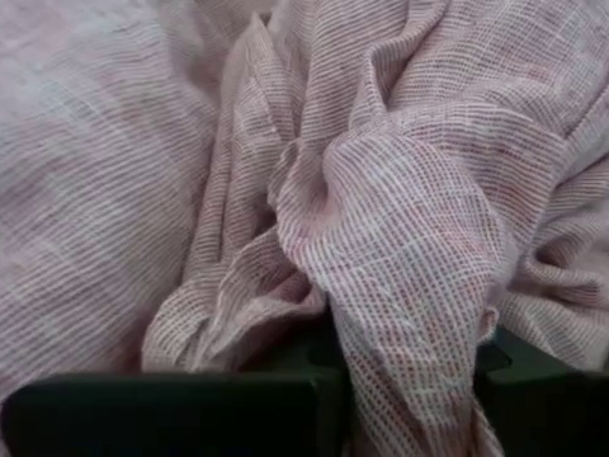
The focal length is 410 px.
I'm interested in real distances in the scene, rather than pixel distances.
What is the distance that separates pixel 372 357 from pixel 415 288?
12 mm

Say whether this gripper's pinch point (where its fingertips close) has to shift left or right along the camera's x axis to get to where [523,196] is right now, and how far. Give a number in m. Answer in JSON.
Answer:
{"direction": "right", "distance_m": 0.027}

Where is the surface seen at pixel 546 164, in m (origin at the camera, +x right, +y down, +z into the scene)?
(0.052, -0.014, 0.084)

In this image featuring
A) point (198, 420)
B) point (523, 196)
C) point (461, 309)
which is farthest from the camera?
point (523, 196)

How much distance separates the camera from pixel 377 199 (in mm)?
72

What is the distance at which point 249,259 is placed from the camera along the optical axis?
3.82 inches

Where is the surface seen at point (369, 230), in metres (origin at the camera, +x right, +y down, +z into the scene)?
(0.011, 0.000, 0.070)

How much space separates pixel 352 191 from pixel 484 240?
0.081ft

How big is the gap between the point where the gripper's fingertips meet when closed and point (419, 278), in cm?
4.5

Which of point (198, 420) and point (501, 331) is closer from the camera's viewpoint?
point (198, 420)

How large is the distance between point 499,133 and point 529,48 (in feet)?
0.10

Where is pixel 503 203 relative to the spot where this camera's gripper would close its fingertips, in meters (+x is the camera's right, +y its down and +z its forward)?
(0.023, -0.024, -0.021)

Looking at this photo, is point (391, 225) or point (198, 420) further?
point (391, 225)

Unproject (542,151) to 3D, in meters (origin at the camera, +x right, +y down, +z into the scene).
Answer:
(0.050, -0.016, 0.083)

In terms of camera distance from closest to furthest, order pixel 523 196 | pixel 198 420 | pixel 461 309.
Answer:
pixel 198 420 → pixel 461 309 → pixel 523 196

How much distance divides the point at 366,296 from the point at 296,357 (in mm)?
14

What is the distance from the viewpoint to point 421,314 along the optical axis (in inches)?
2.43

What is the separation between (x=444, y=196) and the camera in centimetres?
7.1

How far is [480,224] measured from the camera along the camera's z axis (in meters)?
0.07

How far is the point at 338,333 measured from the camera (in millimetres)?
67

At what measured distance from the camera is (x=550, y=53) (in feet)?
0.31

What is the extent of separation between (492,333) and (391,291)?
0.065 ft

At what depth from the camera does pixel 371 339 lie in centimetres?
6.2

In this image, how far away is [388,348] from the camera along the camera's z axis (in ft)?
0.20

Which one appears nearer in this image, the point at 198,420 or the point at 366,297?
the point at 198,420
